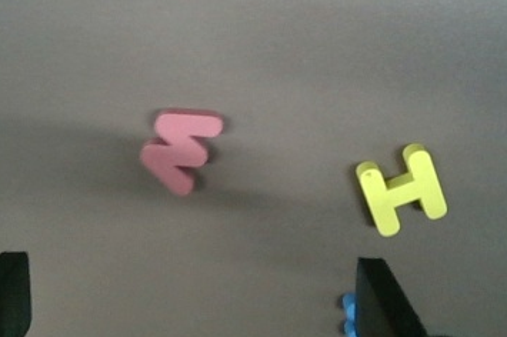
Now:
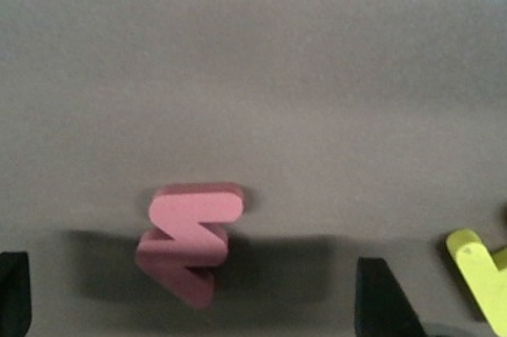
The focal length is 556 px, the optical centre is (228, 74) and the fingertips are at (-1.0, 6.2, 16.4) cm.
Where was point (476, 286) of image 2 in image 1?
[371, 199]
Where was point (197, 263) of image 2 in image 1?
[184, 164]
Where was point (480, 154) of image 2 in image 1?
[386, 111]
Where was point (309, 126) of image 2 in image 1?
[274, 78]
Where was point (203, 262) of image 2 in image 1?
[188, 163]
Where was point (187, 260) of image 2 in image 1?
[177, 161]
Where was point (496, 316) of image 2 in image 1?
[382, 221]
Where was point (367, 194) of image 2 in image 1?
[307, 130]
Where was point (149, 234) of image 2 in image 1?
[151, 140]
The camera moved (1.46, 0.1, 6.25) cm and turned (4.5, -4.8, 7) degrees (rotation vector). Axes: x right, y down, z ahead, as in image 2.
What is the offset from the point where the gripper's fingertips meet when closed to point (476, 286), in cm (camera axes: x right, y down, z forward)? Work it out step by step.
Match in image 1: (371, 199)
Lens distortion: small
Without the rotation = (371, 199) rotated by (-4.5, 4.8, -7) degrees = (443, 227)
Shift in y = 227 − 286 = -59 px
Pixels from centre = 227 − 74 = 153 px
Depth = (focal length × move down − pixels from centre × move ahead) ÷ shift = (556 × 0.1 − 153 × 6.25) ÷ (-59) = (55.6 − 956.25) ÷ (-59) = -900.65 ÷ (-59) = 15.3 cm
Right of the camera = (x − centre x) × depth ÷ focal length = (476 − 228) × 15.3 ÷ 556 = 6.8 cm
Down from the camera = (y − centre y) × depth ÷ focal length = (286 − 74) × 15.3 ÷ 556 = 5.8 cm
Offset = (right, down, depth) − fingertips = (6.8, 5.8, 15.3) − (-1.0, 6.2, 16.4) = (7.8, -0.4, -1.1) cm
Would closing now pinch that exact spot? no
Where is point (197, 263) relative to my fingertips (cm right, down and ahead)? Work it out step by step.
Match in image 1: (184, 164)
Lens distortion: small
Without the rotation = (184, 164) rotated by (-4.5, 4.8, -7) degrees = (244, 211)
Shift in y = 211 − 263 = -52 px
Pixels from centre = 211 − 74 = 137 px
Depth = (focal length × move down − pixels from centre × move ahead) ÷ shift = (556 × 0.1 − 137 × 6.25) ÷ (-52) = (55.6 − 856.25) ÷ (-52) = -800.65 ÷ (-52) = 15.4 cm
Right of the camera = (x − centre x) × depth ÷ focal length = (197 − 228) × 15.4 ÷ 556 = -0.9 cm
Down from the camera = (y − centre y) × depth ÷ focal length = (263 − 74) × 15.4 ÷ 556 = 5.2 cm
Offset = (right, down, depth) − fingertips = (-0.9, 5.2, 15.4) − (-1.0, 6.2, 16.4) = (0.1, -1.0, -1.0) cm
Would closing now pinch that exact spot? maybe
